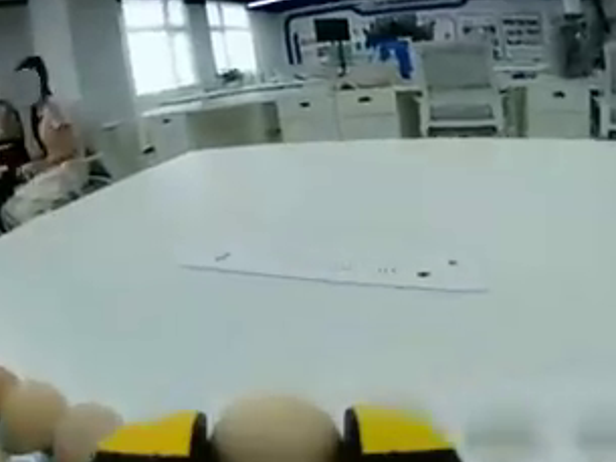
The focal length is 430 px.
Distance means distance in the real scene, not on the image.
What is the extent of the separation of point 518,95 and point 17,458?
8.504 feet

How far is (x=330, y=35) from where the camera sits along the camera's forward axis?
5136 millimetres

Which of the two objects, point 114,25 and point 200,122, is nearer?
point 200,122

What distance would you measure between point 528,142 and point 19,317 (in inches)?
33.81

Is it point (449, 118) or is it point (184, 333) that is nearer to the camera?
point (184, 333)

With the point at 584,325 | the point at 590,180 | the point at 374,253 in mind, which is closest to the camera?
the point at 584,325

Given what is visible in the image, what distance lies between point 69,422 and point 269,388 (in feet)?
0.402

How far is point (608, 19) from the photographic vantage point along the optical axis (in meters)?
4.643

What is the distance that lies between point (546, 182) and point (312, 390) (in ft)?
1.515

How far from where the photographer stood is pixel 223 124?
3294mm

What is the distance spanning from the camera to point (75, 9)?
131.03 inches

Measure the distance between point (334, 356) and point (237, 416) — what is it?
0.555 feet

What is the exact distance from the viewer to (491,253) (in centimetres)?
36.2

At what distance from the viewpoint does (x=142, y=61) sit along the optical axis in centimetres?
499.4

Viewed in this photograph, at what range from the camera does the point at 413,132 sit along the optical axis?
98.06 inches

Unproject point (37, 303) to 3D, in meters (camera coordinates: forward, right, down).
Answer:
(0.368, -0.276, 0.078)

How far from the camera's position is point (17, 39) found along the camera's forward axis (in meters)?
3.645

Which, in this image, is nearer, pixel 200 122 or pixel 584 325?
pixel 584 325

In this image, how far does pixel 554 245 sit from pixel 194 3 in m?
6.260

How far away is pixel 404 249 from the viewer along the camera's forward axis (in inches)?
15.64

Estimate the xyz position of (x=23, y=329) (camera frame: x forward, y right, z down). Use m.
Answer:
(0.320, -0.260, 0.095)

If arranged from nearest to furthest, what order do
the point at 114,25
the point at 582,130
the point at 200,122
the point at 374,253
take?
the point at 374,253 → the point at 582,130 → the point at 200,122 → the point at 114,25

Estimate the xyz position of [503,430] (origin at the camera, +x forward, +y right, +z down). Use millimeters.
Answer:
(182, 101, 101)
